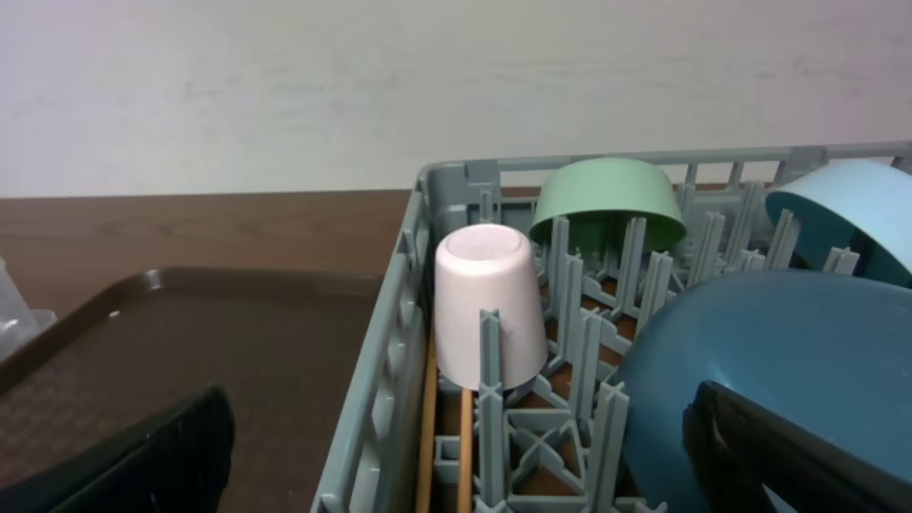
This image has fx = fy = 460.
Q: In gripper-forward terms, how far away is the cup at x=486, y=278 from the tips in cm? Answer in JSON.
A: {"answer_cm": 15.3}
Q: Should the hand be moved left or right to match up with the cup at x=486, y=278? Answer in JSON.
A: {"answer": "right"}
